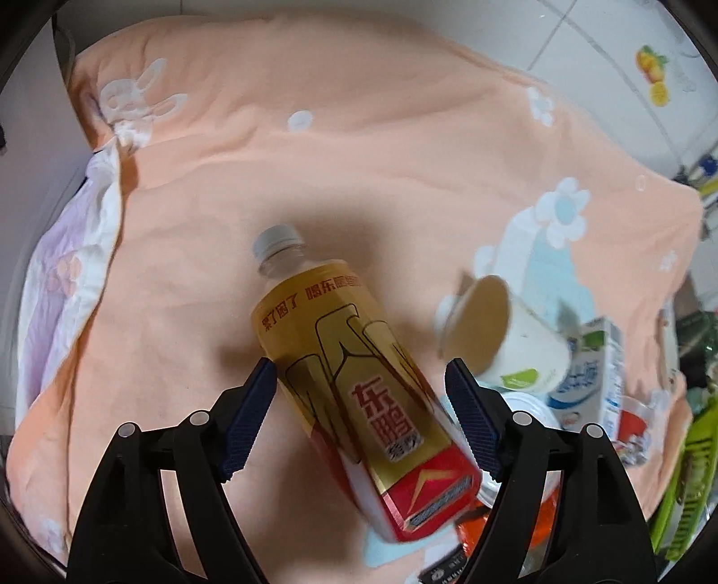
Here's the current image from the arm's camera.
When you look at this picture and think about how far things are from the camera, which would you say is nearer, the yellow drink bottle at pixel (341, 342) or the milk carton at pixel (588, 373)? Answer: yellow drink bottle
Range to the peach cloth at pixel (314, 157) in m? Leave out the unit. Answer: 0.219
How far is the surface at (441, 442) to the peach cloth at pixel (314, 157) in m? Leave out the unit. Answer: 0.227
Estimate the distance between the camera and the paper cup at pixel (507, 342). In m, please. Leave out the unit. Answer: 0.136
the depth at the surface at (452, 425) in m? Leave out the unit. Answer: 0.116
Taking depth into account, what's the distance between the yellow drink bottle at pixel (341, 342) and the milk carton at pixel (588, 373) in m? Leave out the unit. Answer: 0.208
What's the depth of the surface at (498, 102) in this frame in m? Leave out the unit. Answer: 0.180
